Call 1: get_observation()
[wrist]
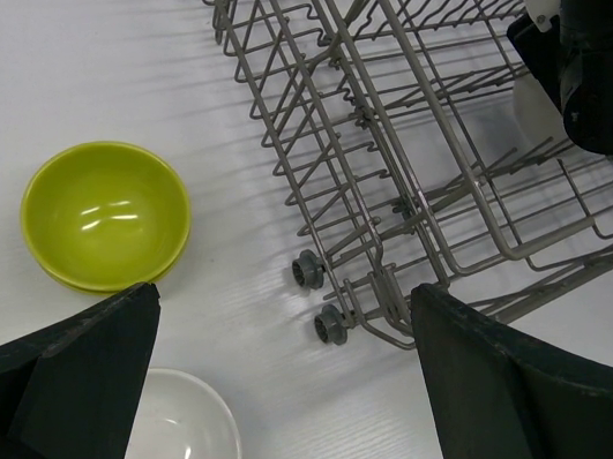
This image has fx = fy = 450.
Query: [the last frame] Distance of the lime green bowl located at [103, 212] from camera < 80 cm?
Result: yes
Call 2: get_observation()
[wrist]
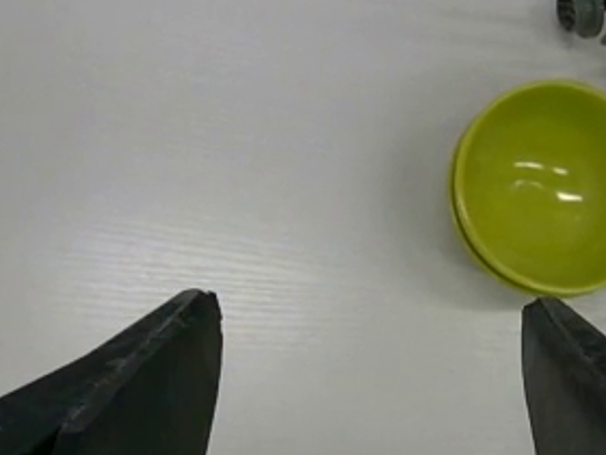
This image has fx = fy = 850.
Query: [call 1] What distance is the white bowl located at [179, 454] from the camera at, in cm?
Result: roughly 32.8 cm
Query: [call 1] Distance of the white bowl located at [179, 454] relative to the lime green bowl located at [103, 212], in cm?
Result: roughly 19.5 cm
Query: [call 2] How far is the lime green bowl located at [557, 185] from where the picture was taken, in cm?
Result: roughly 45.6 cm
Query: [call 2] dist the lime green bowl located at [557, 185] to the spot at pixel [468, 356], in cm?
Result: roughly 10.7 cm
